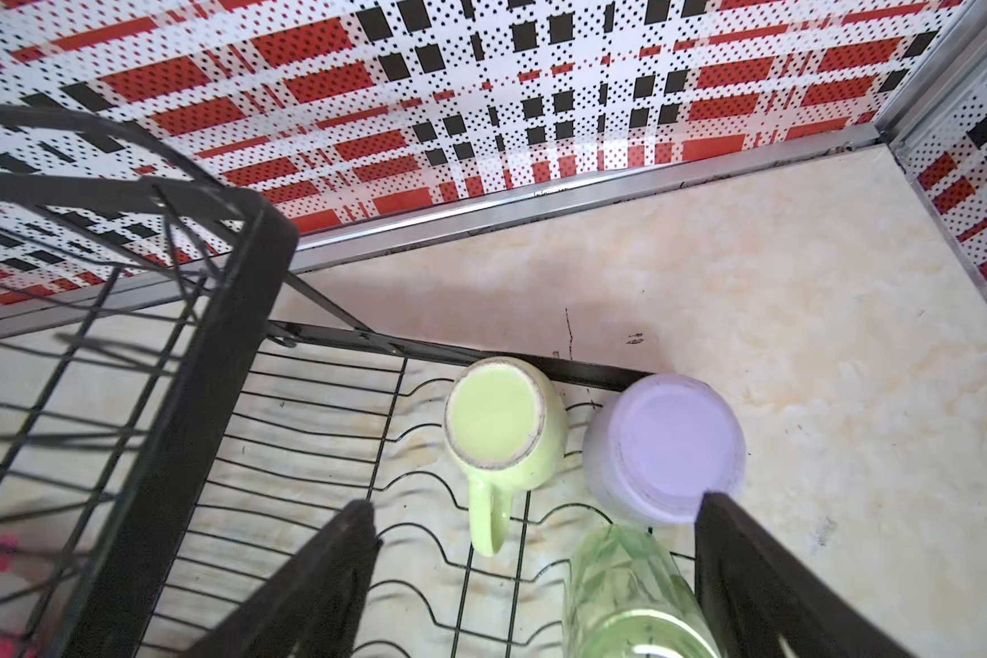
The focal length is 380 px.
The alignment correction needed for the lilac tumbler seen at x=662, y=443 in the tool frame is 6.0 centimeters to the right and 4.3 centimeters down.
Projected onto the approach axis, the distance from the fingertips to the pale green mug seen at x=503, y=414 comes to 10.8 centimeters.
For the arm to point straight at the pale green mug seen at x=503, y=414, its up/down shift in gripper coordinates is 5.7 centimeters down.
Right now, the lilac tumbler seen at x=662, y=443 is 10.4 centimeters from the gripper tips.
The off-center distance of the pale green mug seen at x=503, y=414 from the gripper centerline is 1.9 centimeters to the left.
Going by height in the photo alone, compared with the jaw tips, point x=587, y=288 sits higher.
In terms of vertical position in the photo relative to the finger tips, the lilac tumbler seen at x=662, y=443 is further up.
